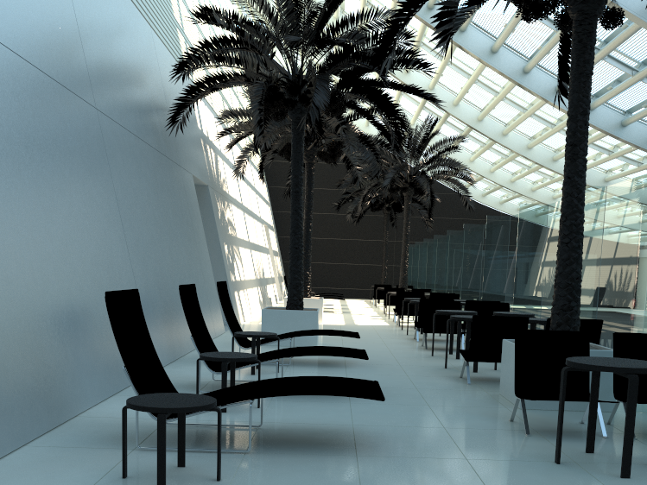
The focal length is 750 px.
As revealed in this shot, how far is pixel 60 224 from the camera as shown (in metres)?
7.39

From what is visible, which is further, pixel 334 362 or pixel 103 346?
pixel 334 362

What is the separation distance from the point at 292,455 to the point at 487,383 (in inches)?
184

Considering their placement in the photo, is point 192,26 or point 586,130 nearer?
point 586,130

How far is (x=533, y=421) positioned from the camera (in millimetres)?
6941

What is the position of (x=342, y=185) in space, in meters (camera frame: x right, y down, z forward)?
(0.70, -2.03, 28.12)

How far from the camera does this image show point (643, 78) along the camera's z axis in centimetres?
1664

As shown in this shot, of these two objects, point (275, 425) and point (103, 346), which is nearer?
point (275, 425)

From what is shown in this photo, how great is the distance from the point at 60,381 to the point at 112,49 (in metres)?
6.23

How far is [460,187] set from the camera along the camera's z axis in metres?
27.3

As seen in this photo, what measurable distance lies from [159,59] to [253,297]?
29.5ft

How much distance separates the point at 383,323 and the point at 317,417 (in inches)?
541

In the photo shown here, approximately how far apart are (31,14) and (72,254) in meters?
2.44

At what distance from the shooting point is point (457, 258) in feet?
71.6

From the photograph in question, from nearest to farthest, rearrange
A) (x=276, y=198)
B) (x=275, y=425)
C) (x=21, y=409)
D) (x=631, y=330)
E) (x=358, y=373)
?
(x=21, y=409), (x=275, y=425), (x=631, y=330), (x=358, y=373), (x=276, y=198)

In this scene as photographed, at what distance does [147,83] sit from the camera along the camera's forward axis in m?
13.3

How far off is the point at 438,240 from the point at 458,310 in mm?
11989

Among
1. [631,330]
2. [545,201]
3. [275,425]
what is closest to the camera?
[275,425]

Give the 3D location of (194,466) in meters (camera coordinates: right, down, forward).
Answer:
(-0.88, 1.51, 4.99)

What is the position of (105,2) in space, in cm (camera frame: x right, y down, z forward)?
(-307, -333, 1153)

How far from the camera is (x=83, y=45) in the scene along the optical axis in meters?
9.75

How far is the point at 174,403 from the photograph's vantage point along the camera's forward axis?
4.57 m

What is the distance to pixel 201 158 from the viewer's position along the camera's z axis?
17756 mm
